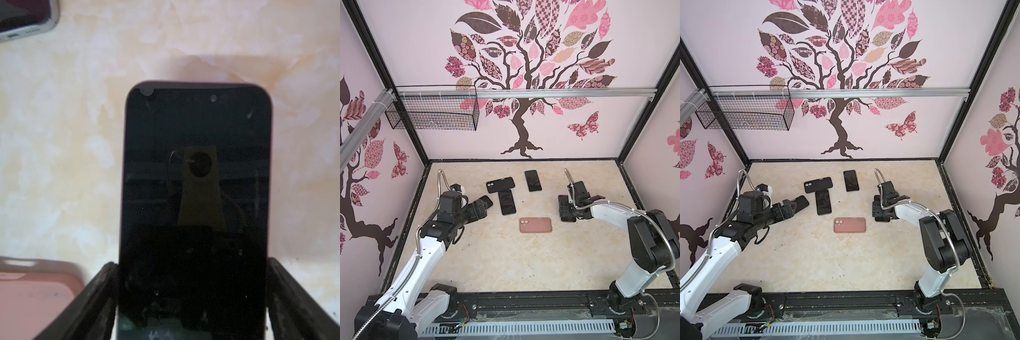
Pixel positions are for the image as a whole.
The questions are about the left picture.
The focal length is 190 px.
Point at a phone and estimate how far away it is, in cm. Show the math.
Location: (197, 132)
Edge pixels: (121, 210), (268, 214)
Apparent size = sqrt((268 - 121)^2 + (214 - 210)^2) = 147 px
Actual size ≈ 6.6 cm
Depth = focal length * actual size / apparent size = 190 * 6.6 / 147 = 8.5 cm
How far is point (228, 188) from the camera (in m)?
0.086
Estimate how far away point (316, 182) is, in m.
0.120
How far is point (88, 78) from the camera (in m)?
0.137
